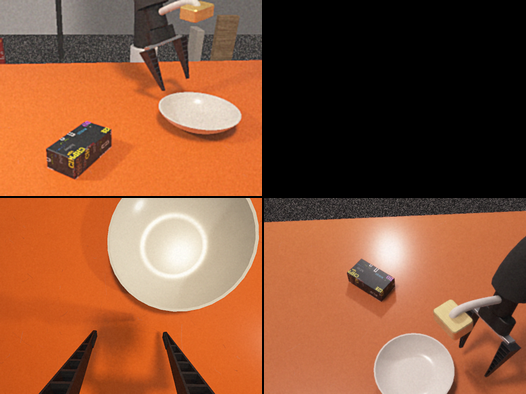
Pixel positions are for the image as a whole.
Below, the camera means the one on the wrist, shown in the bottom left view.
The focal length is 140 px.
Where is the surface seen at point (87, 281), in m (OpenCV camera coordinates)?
(-0.062, -0.020, 0.203)

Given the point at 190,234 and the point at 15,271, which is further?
the point at 15,271

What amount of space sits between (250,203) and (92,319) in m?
0.23

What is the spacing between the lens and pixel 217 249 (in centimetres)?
17.1

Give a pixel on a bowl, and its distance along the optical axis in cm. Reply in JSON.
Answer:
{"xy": [182, 249], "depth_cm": 18.0}

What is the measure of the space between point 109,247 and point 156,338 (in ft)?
0.43

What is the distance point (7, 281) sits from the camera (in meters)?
0.22

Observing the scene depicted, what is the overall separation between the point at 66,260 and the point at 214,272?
199mm

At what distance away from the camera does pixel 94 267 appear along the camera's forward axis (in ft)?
0.66

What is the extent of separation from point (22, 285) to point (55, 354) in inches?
4.66

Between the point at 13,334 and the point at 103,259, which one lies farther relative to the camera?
the point at 13,334

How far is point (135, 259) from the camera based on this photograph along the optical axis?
185 mm

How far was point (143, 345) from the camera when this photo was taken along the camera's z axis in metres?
0.20

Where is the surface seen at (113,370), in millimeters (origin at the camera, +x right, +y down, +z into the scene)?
(-25, 107, 203)

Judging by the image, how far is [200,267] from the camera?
177mm

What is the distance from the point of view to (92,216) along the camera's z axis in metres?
0.20

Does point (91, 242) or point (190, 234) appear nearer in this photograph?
point (190, 234)

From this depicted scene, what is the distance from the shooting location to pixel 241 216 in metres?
0.15
